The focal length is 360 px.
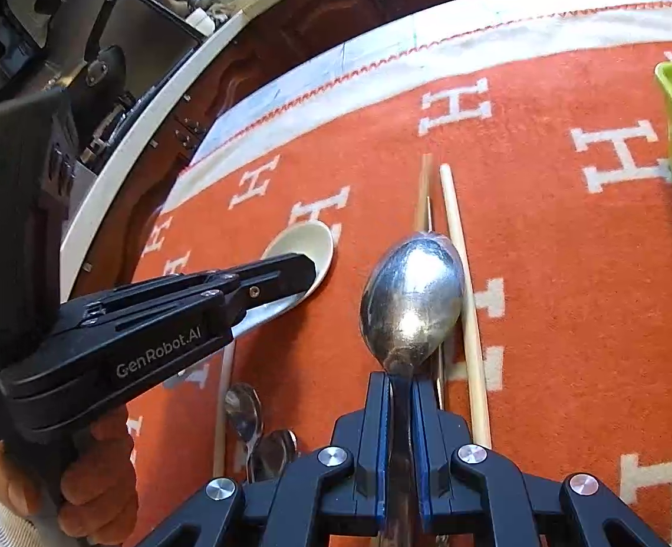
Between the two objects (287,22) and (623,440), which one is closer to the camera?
(623,440)

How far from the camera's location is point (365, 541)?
0.11 metres

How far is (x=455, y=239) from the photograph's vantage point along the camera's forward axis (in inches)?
5.76

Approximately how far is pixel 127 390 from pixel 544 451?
128 millimetres

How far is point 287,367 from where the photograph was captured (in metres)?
0.17

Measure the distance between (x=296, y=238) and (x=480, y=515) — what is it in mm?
176

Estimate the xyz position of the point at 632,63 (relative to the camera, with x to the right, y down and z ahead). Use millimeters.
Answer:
(169, -134, 134)

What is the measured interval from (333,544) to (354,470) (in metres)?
0.07

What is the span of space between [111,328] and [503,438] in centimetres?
12.9

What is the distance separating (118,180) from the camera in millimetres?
463

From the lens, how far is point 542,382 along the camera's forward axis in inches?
4.02

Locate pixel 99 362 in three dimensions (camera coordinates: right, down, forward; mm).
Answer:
(-65, 22, 80)

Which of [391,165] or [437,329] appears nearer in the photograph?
[437,329]

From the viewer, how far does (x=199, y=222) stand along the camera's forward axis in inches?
12.85

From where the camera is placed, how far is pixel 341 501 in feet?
0.22

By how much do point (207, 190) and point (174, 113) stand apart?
1.116ft

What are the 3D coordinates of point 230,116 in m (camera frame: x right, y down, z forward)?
(-0.160, -0.226, 0.477)

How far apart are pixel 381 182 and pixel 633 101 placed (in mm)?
151

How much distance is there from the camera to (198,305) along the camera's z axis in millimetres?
108

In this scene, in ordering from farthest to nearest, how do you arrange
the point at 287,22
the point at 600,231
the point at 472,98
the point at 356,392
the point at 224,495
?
the point at 287,22, the point at 472,98, the point at 356,392, the point at 600,231, the point at 224,495

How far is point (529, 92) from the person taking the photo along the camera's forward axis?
16.8 cm

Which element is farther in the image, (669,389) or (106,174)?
(106,174)

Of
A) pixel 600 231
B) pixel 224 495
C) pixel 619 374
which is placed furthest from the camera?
pixel 600 231
